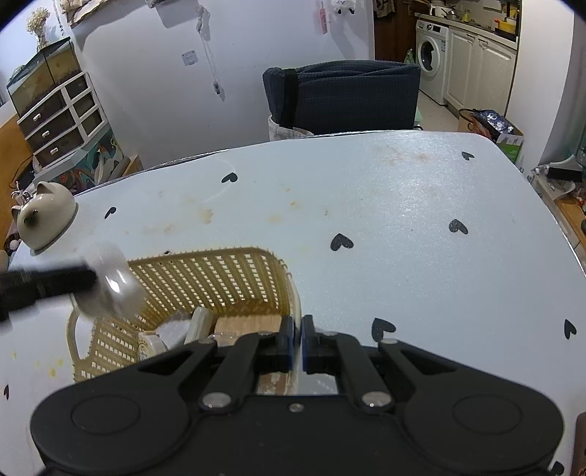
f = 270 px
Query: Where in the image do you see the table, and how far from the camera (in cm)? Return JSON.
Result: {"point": [403, 238], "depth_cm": 31}
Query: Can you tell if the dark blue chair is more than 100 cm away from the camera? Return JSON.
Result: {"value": false}
